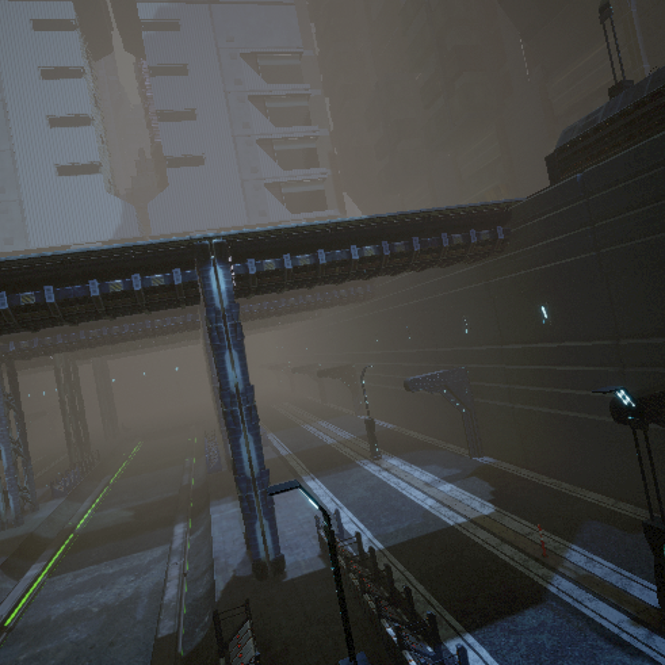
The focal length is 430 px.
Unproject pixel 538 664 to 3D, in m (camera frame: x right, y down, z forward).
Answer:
(4.50, 7.28, 9.91)

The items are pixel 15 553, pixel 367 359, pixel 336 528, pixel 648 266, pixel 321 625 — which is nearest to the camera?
pixel 321 625

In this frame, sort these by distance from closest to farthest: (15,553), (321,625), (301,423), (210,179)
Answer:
(321,625), (15,553), (301,423), (210,179)

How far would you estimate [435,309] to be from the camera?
2605cm

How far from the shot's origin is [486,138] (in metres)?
40.1

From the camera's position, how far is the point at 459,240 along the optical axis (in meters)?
18.2

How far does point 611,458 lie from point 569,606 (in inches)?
281

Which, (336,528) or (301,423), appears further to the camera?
(301,423)

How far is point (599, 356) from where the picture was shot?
53.1ft

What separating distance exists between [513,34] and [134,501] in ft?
154

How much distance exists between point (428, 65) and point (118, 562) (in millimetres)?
47732

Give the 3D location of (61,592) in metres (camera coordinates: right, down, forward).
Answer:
(-12.08, 11.55, 18.91)

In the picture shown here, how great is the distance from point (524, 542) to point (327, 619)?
703 centimetres

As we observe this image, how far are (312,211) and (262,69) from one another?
67.6 feet

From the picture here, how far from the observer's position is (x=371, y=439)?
26.4 m

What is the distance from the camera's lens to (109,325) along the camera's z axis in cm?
2788

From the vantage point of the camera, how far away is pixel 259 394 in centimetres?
7578

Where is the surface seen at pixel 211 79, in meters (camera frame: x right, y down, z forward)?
(-15.93, -33.32, 55.60)

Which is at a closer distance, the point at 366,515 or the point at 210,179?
the point at 366,515

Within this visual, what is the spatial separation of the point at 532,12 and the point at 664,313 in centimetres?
2806

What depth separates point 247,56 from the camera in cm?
5768

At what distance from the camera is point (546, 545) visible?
14542 millimetres

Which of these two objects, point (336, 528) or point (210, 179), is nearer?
point (336, 528)
